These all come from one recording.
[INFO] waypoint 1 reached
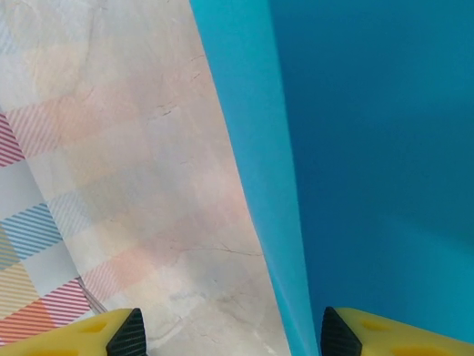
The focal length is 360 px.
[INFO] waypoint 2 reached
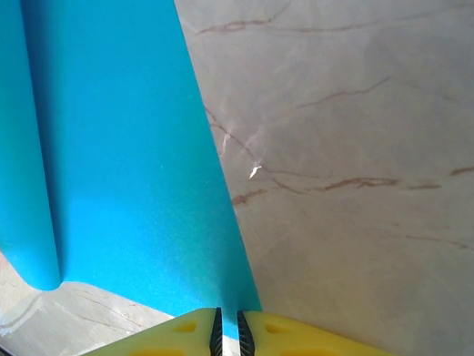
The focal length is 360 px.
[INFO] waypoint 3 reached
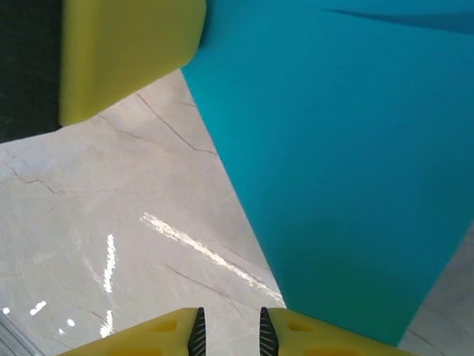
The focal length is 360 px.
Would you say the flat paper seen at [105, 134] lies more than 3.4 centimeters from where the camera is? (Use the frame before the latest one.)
Yes.
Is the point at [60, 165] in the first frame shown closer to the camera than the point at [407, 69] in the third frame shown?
No.
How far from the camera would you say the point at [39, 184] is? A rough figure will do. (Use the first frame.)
About 58 centimeters.
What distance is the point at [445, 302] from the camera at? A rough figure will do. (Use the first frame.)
About 10 centimeters.
